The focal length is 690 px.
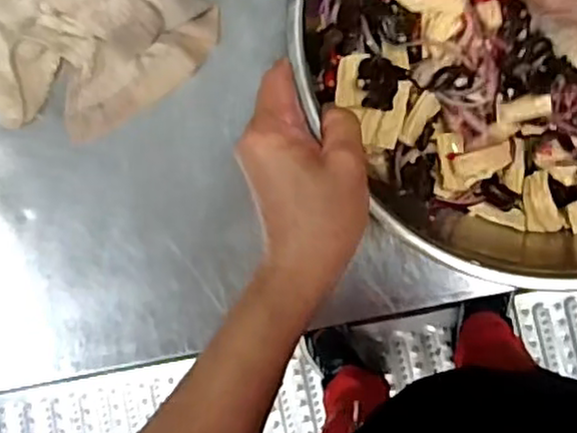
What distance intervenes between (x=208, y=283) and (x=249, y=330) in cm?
15.2

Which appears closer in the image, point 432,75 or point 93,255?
point 432,75

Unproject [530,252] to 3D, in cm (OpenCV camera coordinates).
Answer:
(15.5, 2.1, 44.7)

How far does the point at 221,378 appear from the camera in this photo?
355 millimetres

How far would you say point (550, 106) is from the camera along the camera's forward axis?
0.414 m

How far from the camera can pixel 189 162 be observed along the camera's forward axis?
1.629 feet

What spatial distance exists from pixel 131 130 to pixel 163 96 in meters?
0.035

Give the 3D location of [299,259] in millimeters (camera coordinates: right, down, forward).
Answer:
(6, 20, 363)

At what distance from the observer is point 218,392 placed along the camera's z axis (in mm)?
355

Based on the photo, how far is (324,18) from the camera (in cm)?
42.1

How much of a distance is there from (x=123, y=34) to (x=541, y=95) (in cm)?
27.7

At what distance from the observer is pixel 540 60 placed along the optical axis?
0.417 m

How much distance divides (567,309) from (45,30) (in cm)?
100.2

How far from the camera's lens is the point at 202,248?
0.505 m

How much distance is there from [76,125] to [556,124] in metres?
0.331

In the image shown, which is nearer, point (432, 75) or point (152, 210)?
point (432, 75)

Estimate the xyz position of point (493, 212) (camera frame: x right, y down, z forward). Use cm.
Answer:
(13.5, -0.4, 45.8)

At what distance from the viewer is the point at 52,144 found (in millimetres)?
509

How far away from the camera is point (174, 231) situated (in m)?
0.507

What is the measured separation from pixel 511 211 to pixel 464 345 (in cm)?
69.5
